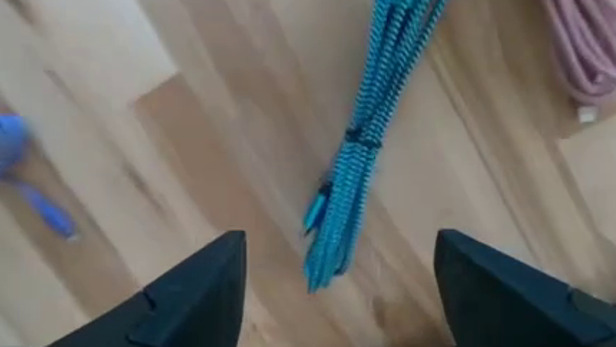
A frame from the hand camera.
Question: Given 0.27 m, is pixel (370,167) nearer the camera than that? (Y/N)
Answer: Y

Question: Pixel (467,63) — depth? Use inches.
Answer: About 7.9 in.

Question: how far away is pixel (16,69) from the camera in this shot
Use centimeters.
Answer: Somewhere near 22.6 cm.

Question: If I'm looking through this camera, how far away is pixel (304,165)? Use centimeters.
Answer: Looks like 22.6 cm.

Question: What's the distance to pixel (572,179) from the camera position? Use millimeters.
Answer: It's 213 mm away.

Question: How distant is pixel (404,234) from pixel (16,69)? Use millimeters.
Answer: About 209 mm, straight-line.

